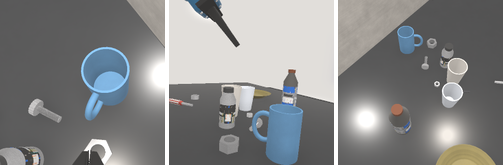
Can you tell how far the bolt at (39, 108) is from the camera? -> About 360 mm.
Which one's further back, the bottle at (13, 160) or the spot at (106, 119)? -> The spot at (106, 119).
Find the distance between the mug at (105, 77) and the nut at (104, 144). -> About 116 mm.
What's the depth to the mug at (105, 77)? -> About 368 mm.
